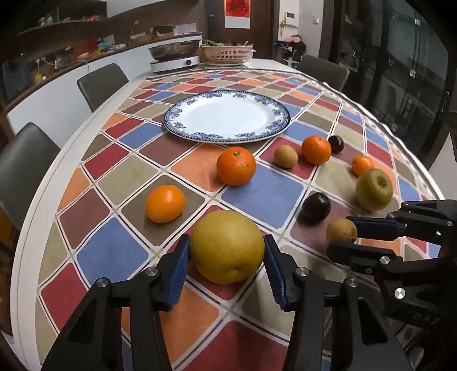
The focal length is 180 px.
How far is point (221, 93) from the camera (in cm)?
34.3
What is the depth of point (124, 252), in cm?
13.5
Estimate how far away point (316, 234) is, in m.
0.14
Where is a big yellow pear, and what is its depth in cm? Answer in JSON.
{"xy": [227, 246], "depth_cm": 9.3}
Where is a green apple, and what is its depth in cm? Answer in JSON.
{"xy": [373, 187], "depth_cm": 13.3}
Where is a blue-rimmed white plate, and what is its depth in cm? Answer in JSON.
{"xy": [221, 116], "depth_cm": 28.2}
